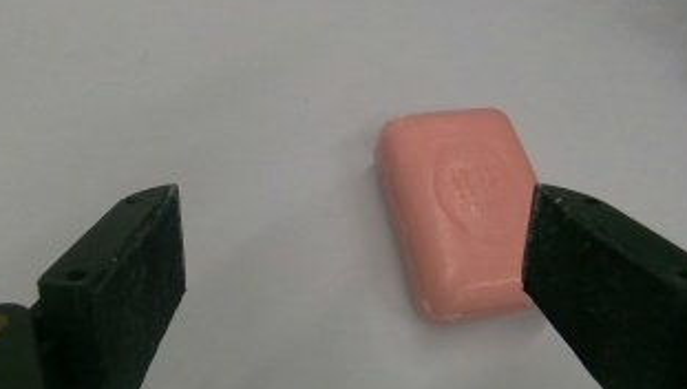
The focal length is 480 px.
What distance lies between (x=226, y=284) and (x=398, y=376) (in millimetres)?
67

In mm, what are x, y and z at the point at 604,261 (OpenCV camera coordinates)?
(41, 11, 80)

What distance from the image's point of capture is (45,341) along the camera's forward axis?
0.063 meters

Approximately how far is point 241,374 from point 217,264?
0.132 ft

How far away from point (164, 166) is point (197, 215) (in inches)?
1.07

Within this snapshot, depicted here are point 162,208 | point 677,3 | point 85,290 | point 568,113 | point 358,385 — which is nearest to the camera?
point 85,290

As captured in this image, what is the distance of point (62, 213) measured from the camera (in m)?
0.175

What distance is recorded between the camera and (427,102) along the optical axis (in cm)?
22.5

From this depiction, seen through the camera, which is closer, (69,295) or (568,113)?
(69,295)

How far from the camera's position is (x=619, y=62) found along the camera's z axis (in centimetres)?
25.4

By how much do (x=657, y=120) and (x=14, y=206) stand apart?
0.284 m

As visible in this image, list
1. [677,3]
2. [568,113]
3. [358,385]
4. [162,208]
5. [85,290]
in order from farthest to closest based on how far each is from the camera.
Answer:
[677,3] > [568,113] > [358,385] > [162,208] > [85,290]

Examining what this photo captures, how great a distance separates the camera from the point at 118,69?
21.3cm

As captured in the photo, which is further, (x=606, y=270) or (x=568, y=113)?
(x=568, y=113)

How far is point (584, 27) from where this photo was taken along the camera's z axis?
0.870 ft

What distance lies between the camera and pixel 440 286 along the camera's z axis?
157 millimetres

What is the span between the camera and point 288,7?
0.813 ft

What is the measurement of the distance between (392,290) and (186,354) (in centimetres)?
7.5

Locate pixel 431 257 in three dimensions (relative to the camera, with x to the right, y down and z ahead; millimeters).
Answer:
(28, 21, 160)

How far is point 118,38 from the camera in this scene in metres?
0.223

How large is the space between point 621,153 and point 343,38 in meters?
0.139

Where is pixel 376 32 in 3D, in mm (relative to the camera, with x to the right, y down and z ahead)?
(16, -83, 246)

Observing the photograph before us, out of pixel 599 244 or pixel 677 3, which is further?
pixel 677 3
